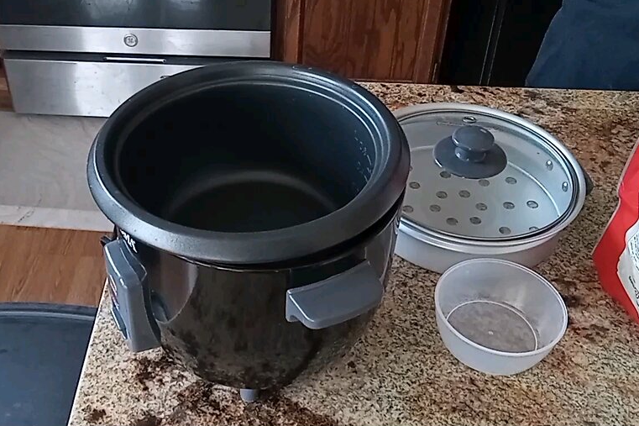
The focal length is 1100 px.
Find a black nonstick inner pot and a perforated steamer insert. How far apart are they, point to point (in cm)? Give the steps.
Black nonstick inner pot: at (249, 162), depth: about 95.6 cm
Perforated steamer insert: at (486, 178), depth: about 98.4 cm
Offset in the image plane: about 21.3 cm
Depth offset = 98.4 - 95.6 = 2.8 cm
Distance = sqrt(offset in the image plane^2 + depth offset^2) = sqrt(21.3^2 + 2.8^2) = 21.5 cm
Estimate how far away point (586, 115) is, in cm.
111.5
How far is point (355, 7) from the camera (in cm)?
217.4
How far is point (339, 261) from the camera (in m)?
0.767
